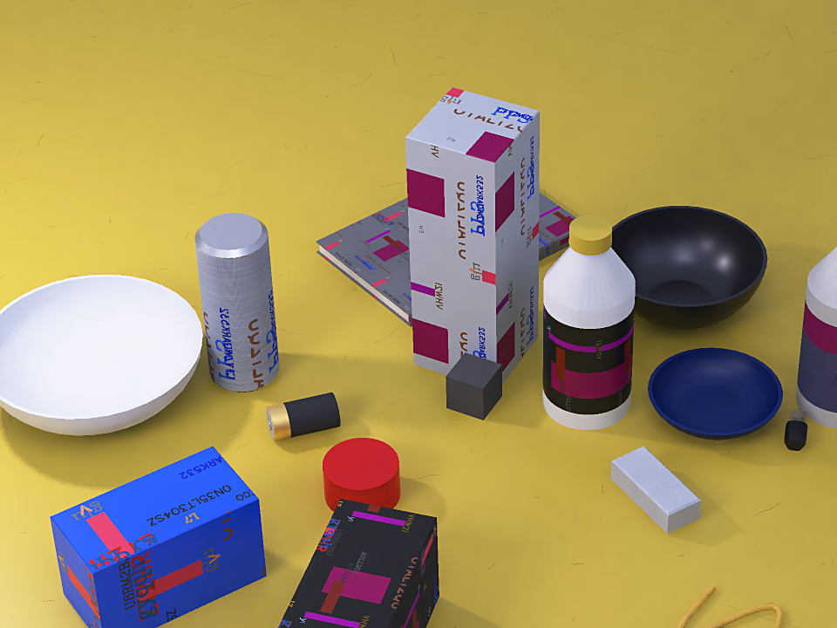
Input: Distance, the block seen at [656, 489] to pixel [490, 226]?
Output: approximately 0.22 meters
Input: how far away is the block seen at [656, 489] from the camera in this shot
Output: approximately 1.60 meters
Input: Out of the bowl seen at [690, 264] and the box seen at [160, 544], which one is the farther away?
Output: the bowl
